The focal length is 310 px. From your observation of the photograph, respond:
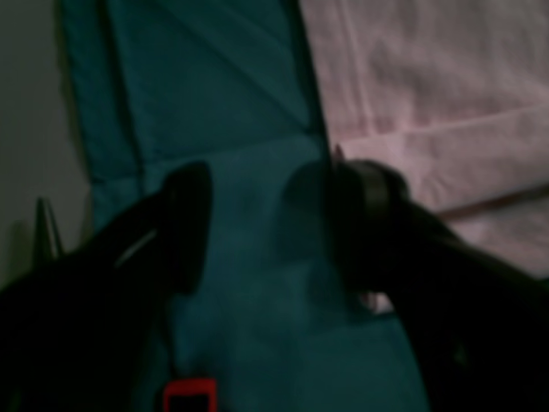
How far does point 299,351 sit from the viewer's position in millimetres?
177

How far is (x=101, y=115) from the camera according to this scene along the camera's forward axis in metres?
0.185

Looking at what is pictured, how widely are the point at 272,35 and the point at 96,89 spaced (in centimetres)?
10.8

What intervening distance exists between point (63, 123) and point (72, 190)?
4.0cm

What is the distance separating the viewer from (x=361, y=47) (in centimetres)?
17.5

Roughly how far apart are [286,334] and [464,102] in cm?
16.5

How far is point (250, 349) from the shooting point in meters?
0.179

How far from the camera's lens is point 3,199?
187mm

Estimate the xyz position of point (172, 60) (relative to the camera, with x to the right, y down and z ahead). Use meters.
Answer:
(-0.059, -0.084, 0.183)

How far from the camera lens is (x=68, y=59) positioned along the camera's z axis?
7.34 inches

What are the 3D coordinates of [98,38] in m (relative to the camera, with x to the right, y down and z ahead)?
(-0.103, -0.098, 0.185)

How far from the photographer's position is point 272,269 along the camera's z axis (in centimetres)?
17.8

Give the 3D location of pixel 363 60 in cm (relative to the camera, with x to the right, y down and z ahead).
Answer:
(5.1, -8.2, 17.5)

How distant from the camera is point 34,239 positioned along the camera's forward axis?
18.6 centimetres

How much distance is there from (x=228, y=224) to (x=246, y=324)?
0.059 meters

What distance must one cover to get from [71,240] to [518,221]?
0.255 metres

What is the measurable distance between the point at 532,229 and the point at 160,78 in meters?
0.227

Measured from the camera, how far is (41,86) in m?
0.187
